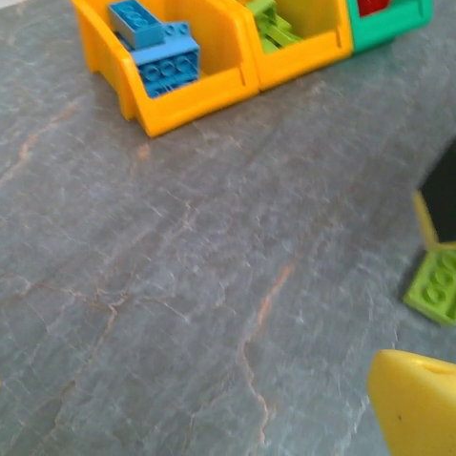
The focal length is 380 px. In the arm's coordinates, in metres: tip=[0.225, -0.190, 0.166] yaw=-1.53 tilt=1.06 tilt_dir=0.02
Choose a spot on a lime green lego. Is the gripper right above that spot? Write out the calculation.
Lime green lego: at (439, 293)
Spot straight below the gripper: (177, 436)
Gap right in the picture ≈ 0.184 m
Gap up in the picture ≈ 0.086 m
Picture right, in the arm's axes = (cos(yaw), sin(yaw)) = (cos(-1.53), sin(-1.53)) = (0.041, -0.999)
Picture up, in the arm's axes = (-sin(yaw), cos(yaw)) = (0.999, 0.041)
Move = gap right × picture right + gap up × picture up = 0.184 × (0.041, -0.999) + 0.086 × (0.999, 0.041) = (0.093, -0.180) m
New position = tip + move = (0.225, -0.190) + (0.093, -0.180) = (0.318, -0.370) m
Length of the move = √(0.093² + (-0.180)²) = 0.203 m
Lined up (within 0.02 m)? 0.203 ≥ 0.02, so no
